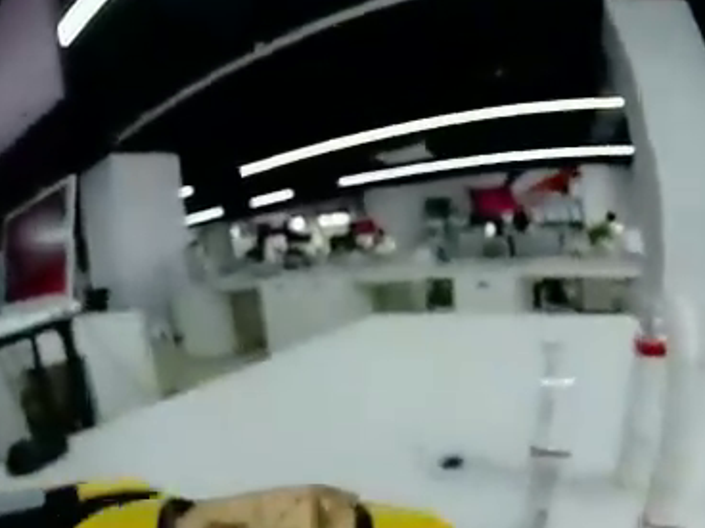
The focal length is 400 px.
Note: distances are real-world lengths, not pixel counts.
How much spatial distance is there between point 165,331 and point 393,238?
3250 millimetres

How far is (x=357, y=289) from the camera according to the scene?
9.909 ft

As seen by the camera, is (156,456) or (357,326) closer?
(156,456)

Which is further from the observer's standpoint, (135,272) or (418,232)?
(418,232)

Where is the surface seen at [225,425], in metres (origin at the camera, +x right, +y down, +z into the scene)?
(-0.168, 0.217, 0.497)

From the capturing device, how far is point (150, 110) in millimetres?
3547

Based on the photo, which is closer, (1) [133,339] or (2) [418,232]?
(1) [133,339]

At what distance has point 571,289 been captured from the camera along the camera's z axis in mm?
3620

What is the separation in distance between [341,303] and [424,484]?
2.597 m

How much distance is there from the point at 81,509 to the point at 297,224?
536.5 centimetres

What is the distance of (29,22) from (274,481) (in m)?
0.827

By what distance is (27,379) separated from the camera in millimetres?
1273

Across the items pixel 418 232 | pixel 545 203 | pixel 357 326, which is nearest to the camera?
pixel 357 326

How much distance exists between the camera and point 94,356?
5.561 feet

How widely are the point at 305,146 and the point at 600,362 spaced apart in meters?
5.038

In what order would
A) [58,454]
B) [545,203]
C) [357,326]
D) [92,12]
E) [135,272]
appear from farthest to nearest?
1. [545,203]
2. [135,272]
3. [92,12]
4. [357,326]
5. [58,454]

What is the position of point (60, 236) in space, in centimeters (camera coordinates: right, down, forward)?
(-51.7, -7.0, 59.9)

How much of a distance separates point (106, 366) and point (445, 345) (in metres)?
1.725

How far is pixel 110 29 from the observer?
233.1 cm

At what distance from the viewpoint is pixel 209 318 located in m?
3.730

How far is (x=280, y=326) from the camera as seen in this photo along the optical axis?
3.131 meters

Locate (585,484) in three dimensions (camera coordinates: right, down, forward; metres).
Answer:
(0.224, 0.183, 0.287)

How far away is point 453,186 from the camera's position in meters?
5.437
